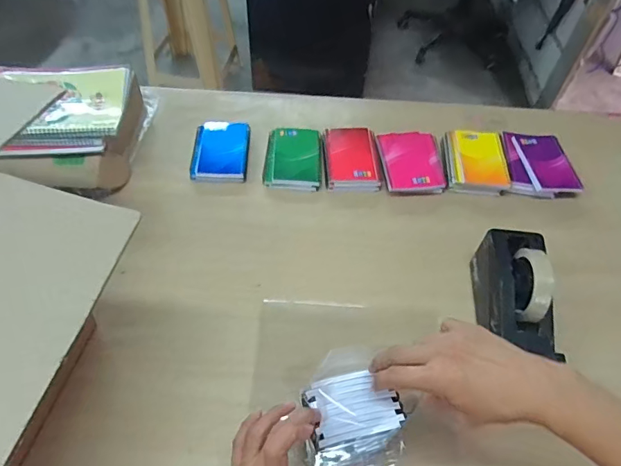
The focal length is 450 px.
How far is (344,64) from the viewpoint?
8.401 feet

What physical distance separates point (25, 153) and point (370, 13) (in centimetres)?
207.0

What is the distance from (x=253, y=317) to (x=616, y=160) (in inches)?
29.03

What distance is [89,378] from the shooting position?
59.0 cm

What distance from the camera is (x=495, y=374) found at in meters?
0.355

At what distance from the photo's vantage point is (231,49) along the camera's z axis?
264.3cm

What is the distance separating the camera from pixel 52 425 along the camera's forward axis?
0.551 m

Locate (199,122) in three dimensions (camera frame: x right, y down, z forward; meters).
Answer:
(-0.218, -0.218, 0.898)

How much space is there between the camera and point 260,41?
8.240 feet

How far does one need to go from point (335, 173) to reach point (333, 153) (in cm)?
4.7

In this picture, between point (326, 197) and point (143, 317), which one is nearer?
point (143, 317)

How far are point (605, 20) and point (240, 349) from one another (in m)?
2.475

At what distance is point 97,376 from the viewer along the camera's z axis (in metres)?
0.594

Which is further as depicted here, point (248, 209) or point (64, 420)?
point (248, 209)

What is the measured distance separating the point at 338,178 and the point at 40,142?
0.478m

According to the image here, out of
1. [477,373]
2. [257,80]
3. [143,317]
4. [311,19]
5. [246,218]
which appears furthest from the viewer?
[257,80]

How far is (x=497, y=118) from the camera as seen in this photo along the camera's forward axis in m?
0.932

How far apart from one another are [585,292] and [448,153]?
33.2cm

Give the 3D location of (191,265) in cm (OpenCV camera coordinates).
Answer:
(-18.1, 4.9, 69.2)

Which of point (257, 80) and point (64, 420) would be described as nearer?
point (64, 420)

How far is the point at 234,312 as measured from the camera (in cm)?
65.0

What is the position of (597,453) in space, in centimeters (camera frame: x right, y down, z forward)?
(20.6, 15.8, 32.7)

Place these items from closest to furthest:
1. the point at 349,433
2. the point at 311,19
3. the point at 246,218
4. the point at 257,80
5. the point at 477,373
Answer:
the point at 477,373 → the point at 349,433 → the point at 246,218 → the point at 311,19 → the point at 257,80
